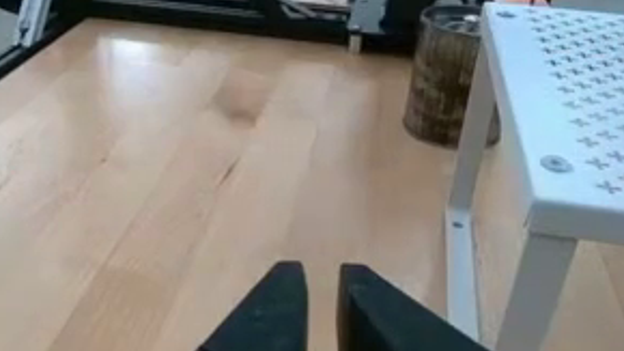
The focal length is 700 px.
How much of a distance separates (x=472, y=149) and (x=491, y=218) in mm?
49

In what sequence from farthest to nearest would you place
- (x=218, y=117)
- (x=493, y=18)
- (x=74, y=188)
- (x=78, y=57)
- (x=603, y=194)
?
(x=78, y=57) > (x=218, y=117) > (x=74, y=188) > (x=493, y=18) > (x=603, y=194)

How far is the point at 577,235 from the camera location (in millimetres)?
216

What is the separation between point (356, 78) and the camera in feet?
2.142

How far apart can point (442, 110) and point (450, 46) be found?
48 mm

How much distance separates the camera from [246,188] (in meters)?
0.466

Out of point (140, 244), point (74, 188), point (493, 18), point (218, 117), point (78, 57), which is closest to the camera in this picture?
point (493, 18)

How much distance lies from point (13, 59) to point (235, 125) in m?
0.235

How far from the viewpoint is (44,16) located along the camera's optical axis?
0.676 metres

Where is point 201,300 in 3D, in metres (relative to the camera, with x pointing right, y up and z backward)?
(-0.059, -0.065, -0.364)

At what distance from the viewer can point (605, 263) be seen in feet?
1.390

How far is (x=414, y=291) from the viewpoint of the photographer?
1.267 ft

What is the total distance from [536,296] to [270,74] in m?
0.445

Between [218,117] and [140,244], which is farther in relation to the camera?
[218,117]

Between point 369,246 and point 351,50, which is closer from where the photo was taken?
point 369,246

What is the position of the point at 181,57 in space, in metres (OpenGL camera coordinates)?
(-0.126, 0.113, -0.664)

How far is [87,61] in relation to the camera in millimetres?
635

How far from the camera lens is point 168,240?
407 mm

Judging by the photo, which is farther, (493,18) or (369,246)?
(369,246)

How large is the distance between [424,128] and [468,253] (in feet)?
0.489

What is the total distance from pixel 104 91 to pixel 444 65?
278mm

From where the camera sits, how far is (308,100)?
600 millimetres

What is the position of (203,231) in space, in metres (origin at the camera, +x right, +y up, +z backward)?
(-0.066, -0.033, -0.417)
